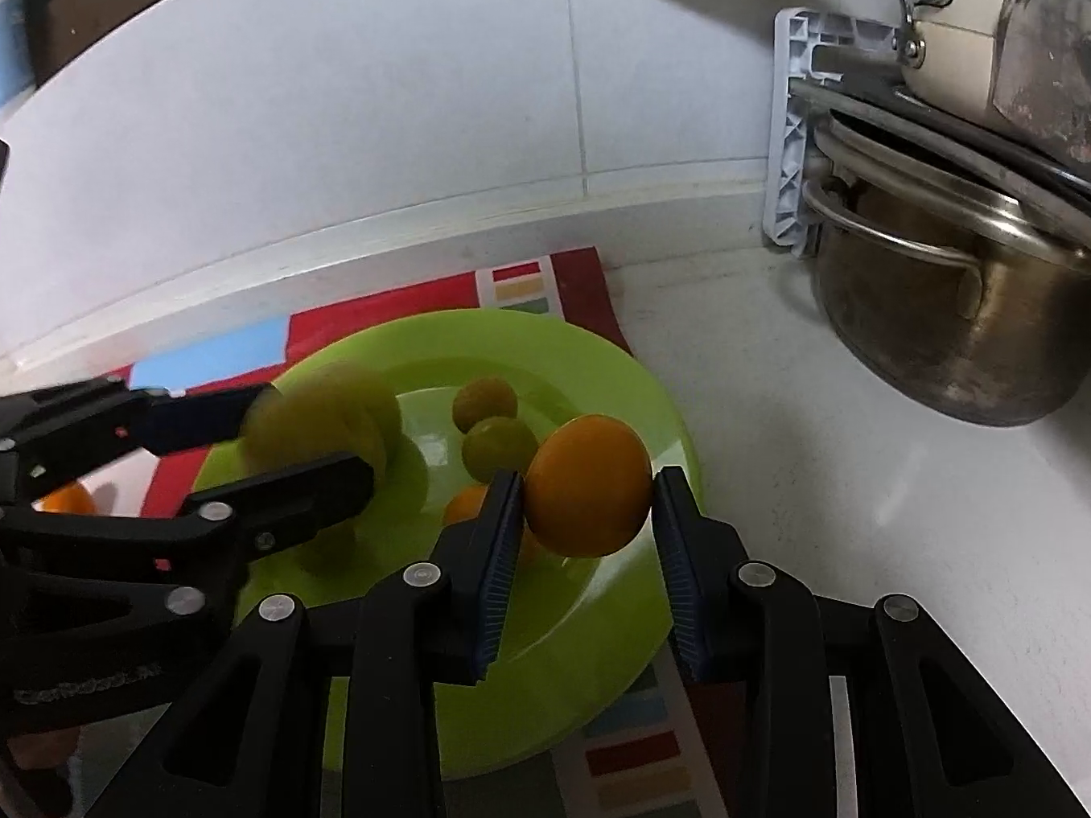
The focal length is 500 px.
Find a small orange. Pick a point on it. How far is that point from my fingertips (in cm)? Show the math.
Where the fingertips would meet: pixel (591, 484), depth ≈ 12.9 cm
Small orange: pixel (590, 474), depth ≈ 11.3 cm
Ahead = object depth - fingertip depth = 11.3 - 12.9 = -1.6 cm
Right of the fingertips ≈ 0.0 cm
Down from the fingertips ≈ -0.7 cm
Distance = √(ahead² + right² + down²) = √((-1.6)² + 0.0² + (-0.7)²) = 1.7 cm
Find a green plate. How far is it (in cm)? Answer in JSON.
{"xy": [586, 626], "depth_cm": 13.3}
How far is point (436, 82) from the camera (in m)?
0.241
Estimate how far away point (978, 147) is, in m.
0.137
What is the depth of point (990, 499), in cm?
15.9
